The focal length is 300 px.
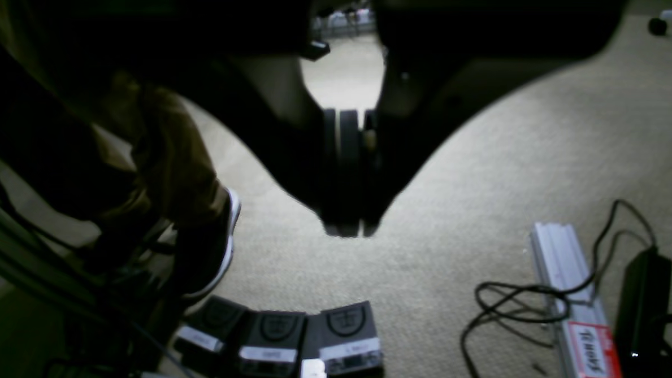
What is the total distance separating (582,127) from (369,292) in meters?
0.740

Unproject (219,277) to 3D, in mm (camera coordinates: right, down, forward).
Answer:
(-255, 194, 676)

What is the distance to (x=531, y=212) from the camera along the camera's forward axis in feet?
2.142

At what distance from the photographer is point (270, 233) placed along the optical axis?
0.744 meters

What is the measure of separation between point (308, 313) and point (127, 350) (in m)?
0.327

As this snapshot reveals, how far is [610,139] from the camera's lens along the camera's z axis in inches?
30.12

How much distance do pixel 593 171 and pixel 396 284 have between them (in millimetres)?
543

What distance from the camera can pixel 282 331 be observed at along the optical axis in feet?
1.829

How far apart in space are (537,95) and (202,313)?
3.642 feet

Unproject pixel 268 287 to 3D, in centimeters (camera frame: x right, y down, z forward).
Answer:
(-14.3, 20.8, 64.6)

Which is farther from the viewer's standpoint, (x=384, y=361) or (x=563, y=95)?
(x=563, y=95)

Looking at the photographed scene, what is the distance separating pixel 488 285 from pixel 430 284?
102 mm

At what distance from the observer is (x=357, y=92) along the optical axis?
3.795ft

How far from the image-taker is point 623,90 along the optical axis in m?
0.897

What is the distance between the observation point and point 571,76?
1.001m

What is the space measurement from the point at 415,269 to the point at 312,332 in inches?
9.10

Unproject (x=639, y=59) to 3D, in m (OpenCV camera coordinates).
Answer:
(1.039, -0.443, 1.002)

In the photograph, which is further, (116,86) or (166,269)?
(166,269)

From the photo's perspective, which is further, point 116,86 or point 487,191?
point 487,191

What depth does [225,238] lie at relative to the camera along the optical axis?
0.715 meters

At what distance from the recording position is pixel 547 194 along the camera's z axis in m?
0.680
